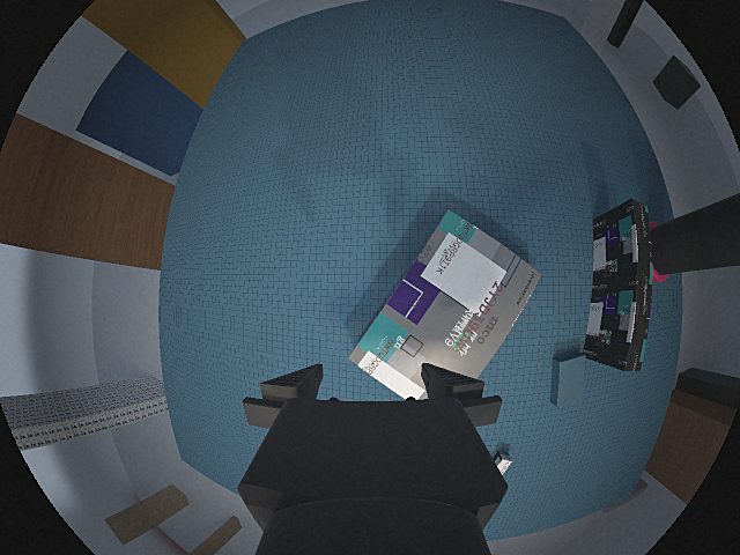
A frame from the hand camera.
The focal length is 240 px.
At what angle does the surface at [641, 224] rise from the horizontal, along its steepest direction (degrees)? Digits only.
1

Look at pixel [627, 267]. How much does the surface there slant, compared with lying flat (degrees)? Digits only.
90

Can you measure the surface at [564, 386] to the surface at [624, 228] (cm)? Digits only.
19

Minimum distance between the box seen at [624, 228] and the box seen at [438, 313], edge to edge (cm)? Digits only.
10

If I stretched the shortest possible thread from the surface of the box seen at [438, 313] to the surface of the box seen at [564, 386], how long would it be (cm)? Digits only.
8

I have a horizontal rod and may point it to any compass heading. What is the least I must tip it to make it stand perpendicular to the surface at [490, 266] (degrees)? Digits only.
90

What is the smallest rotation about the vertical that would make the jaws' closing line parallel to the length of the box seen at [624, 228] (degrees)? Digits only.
79

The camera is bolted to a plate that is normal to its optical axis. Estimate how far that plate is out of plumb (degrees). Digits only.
77

